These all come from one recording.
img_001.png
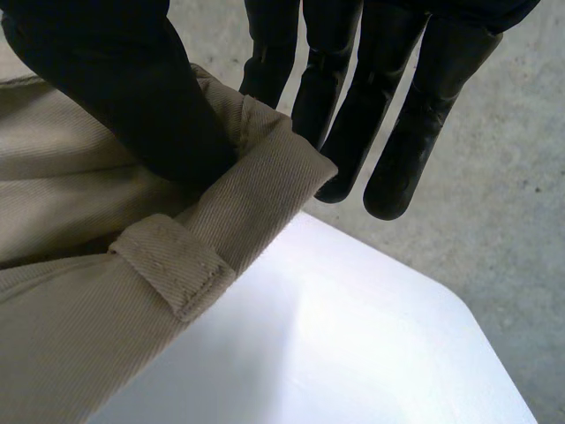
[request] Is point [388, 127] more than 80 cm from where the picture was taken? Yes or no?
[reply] No
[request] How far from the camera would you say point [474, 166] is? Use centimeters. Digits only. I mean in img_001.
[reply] 53.3
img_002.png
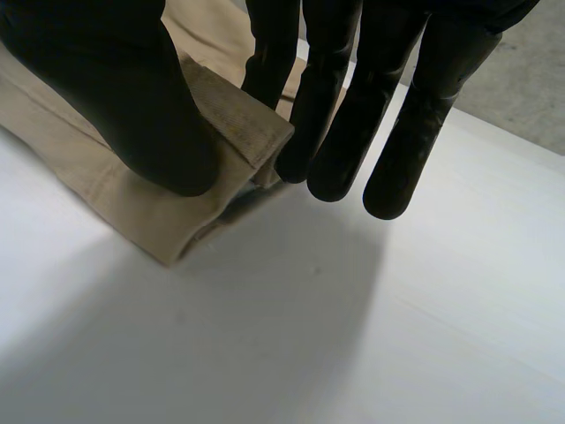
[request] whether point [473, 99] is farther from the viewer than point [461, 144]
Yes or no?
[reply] Yes
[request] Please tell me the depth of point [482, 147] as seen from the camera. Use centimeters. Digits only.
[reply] 49.7
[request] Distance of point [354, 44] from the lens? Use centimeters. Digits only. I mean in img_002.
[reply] 60.7
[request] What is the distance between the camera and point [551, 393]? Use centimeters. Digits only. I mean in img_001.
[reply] 63.1
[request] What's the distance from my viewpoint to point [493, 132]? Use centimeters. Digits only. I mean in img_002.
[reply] 54.7
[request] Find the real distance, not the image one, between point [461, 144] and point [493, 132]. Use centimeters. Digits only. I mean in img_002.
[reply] 10.7
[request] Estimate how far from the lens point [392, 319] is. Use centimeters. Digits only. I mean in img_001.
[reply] 41.0
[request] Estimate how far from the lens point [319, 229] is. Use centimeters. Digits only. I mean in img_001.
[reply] 56.0
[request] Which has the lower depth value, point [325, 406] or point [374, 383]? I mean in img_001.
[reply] point [325, 406]
